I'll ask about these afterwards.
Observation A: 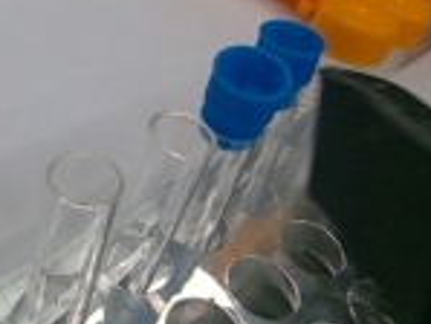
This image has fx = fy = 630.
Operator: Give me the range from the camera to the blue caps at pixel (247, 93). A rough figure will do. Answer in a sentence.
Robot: Seen from the camera, the blue caps at pixel (247, 93) lie at a depth of 13 centimeters.
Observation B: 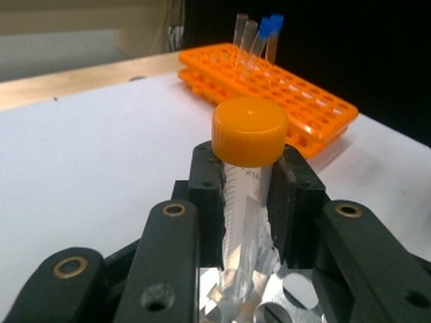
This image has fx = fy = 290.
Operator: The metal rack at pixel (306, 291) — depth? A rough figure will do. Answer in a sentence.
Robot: By my estimate, the metal rack at pixel (306, 291) is 15 centimeters from the camera.
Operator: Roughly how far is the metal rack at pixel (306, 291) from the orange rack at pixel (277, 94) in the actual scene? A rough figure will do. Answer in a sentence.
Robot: Measured point to point, the metal rack at pixel (306, 291) and the orange rack at pixel (277, 94) are 29 centimeters apart.
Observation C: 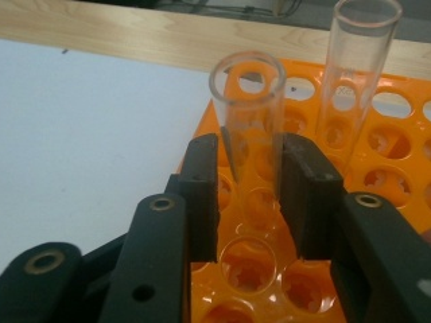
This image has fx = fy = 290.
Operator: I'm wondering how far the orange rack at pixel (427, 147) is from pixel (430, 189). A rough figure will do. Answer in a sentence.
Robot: The Euclidean distance from pixel (430, 189) to the orange rack at pixel (427, 147) measures 2 centimeters.
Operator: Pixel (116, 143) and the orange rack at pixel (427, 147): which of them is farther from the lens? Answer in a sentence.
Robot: In this photo, of pixel (116, 143) and the orange rack at pixel (427, 147), the more distant one is pixel (116, 143).
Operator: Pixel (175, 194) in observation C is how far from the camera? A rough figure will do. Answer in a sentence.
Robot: The estimated depth of pixel (175, 194) in observation C from the camera is 8 centimeters.
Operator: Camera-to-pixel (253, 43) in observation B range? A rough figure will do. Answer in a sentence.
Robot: The camera's distance to pixel (253, 43) in observation B comes out to 35 centimeters.
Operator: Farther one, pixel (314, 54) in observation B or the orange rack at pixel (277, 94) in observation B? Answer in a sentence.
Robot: Between pixel (314, 54) in observation B and the orange rack at pixel (277, 94) in observation B, the more distant from the lens is pixel (314, 54) in observation B.
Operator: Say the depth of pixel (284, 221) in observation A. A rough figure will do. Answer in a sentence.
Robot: Along the camera's viewing axis, pixel (284, 221) in observation A is 19 centimeters out.
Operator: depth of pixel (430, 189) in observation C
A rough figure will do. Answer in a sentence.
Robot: From where the picture was taken, pixel (430, 189) in observation C is about 11 centimeters away.
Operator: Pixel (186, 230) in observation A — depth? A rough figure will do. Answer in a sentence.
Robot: Along the camera's viewing axis, pixel (186, 230) in observation A is 17 centimeters out.
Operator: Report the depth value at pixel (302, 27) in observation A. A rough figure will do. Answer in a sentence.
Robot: Relative to the camera, pixel (302, 27) in observation A sits at a depth of 17 centimeters.
